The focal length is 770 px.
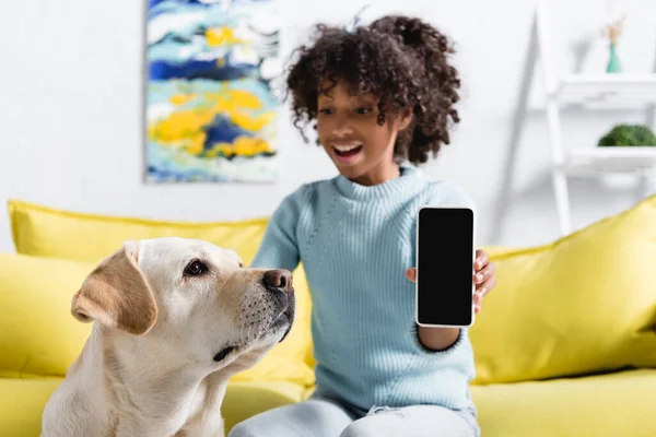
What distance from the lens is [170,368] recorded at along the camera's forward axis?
100cm

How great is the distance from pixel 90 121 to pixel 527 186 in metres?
1.45

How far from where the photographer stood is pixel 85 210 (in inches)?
101

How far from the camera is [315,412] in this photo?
51.3 inches

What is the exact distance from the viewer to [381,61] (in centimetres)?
145

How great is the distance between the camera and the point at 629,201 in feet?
7.86

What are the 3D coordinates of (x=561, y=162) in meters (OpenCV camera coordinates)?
(0.70, -0.17, 2.29)

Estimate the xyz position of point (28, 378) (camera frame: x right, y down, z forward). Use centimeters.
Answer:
(-67, 36, 171)

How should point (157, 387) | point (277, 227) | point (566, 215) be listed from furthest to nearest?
point (566, 215) → point (277, 227) → point (157, 387)

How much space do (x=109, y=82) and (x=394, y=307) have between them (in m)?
1.56

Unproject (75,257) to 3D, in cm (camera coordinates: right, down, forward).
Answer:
(-63, 10, 192)

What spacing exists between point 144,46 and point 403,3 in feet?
2.82

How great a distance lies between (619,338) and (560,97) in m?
0.93

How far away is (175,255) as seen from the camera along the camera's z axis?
104cm

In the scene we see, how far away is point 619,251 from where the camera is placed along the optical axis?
5.53 feet

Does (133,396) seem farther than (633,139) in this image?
No

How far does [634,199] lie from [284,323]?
1737 mm

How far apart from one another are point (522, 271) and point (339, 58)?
2.22 ft

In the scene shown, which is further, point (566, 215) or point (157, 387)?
point (566, 215)

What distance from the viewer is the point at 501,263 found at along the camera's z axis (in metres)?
1.82

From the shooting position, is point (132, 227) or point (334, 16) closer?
point (132, 227)

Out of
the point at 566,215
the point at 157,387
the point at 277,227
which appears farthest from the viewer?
the point at 566,215

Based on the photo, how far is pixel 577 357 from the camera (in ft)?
5.46
